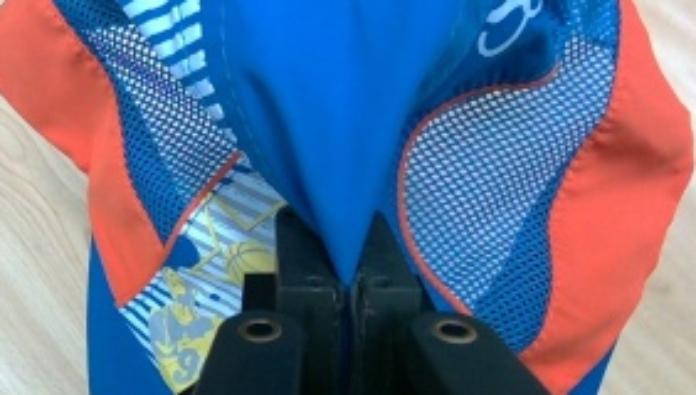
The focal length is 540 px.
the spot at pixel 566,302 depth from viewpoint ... 5.0 in.
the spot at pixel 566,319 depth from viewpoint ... 5.0 in.
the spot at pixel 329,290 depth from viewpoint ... 3.2 in.
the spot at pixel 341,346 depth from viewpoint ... 3.3 in.
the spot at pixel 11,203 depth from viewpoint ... 10.3 in.
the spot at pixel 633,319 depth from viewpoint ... 12.5 in.
